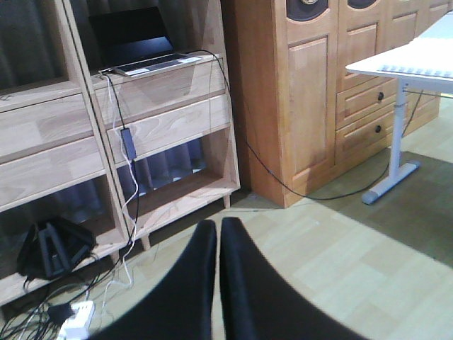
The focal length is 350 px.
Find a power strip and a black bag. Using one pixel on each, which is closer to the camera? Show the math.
Power strip: at (74, 322), depth: about 120.2 cm
Black bag: at (53, 244), depth: about 133.5 cm
Comparison: 120.2 < 133.5
Closer: power strip
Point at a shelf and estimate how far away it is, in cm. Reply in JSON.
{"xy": [166, 120], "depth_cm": 140.0}
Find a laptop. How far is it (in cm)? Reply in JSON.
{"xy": [138, 42], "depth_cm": 142.5}
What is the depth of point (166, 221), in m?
1.532
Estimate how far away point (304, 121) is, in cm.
164.9
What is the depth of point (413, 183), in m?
1.816
